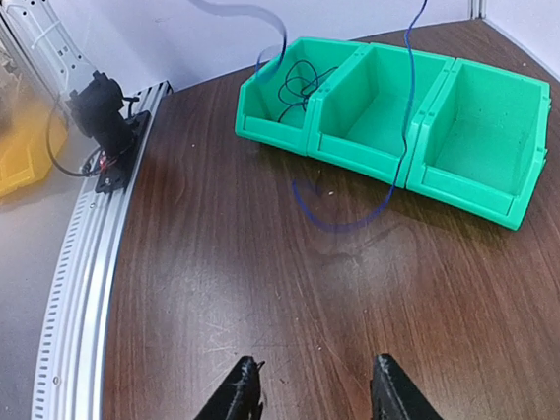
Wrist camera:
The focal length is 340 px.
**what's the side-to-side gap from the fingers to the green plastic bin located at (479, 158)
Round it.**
Approximately 0.20 m right.

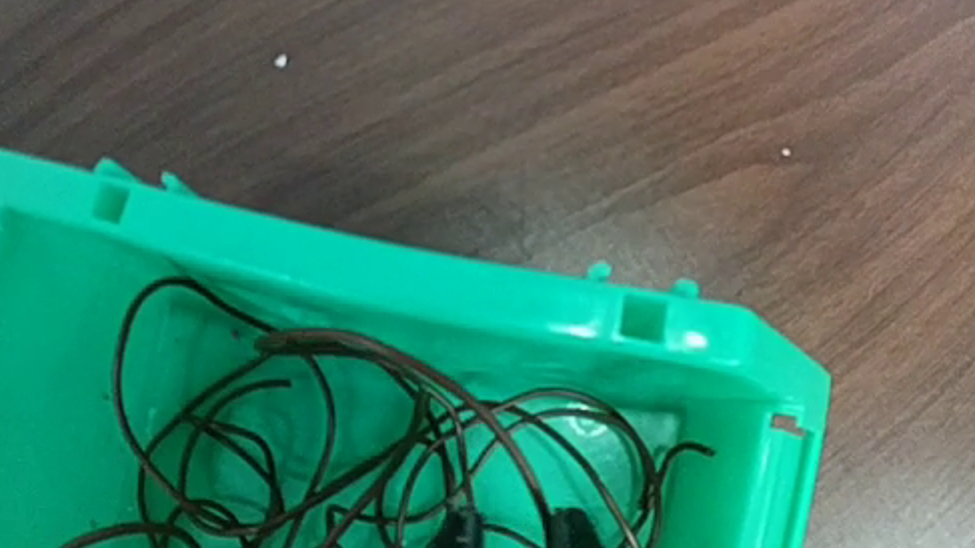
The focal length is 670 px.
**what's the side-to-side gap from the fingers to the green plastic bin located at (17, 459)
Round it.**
Approximately 0.10 m left.

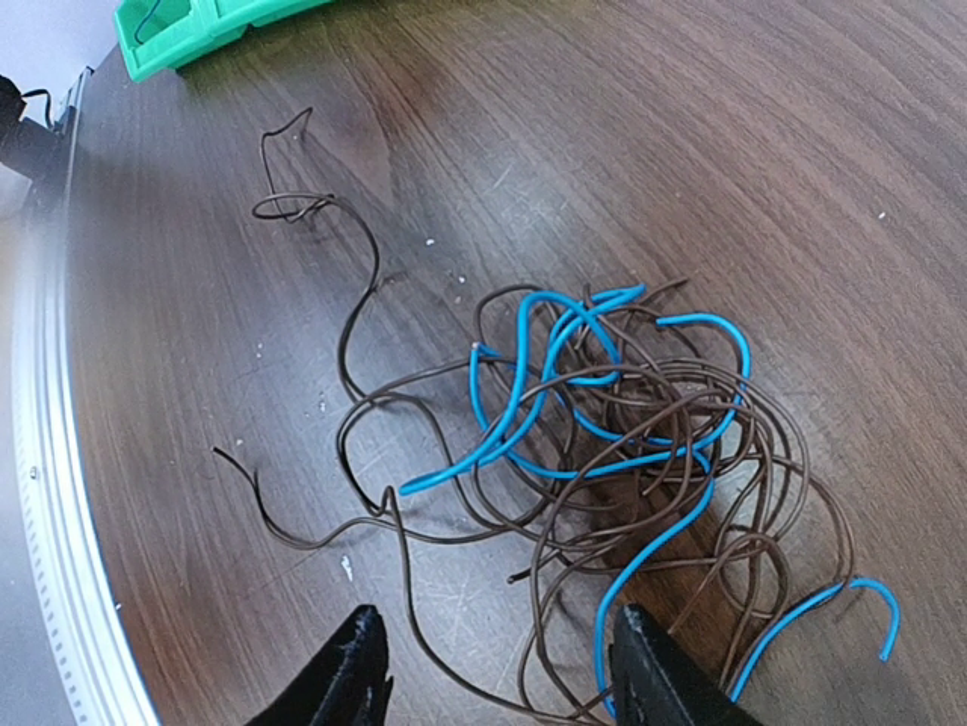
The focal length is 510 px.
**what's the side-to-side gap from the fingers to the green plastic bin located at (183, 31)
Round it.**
Approximately 0.22 m left.

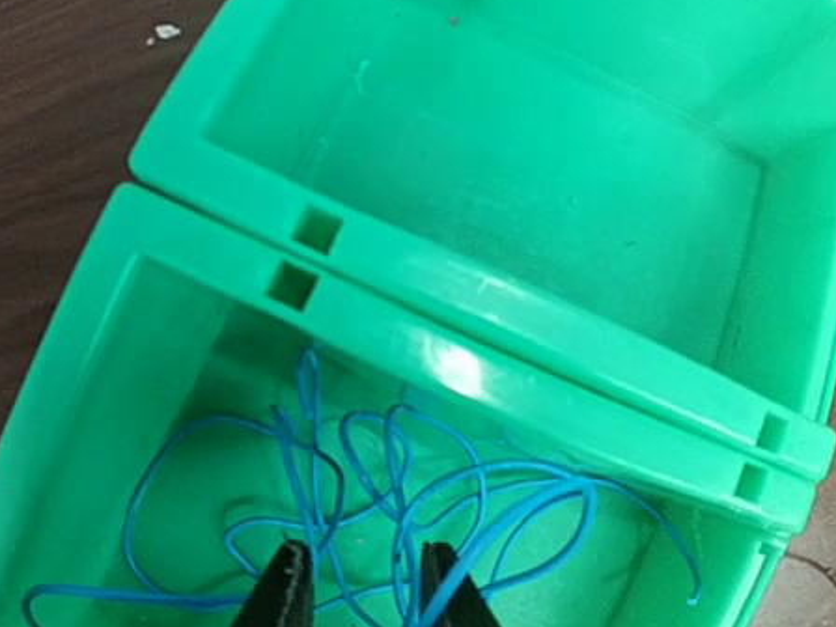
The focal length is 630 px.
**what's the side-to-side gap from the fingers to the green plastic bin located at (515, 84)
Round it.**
Approximately 0.05 m right.

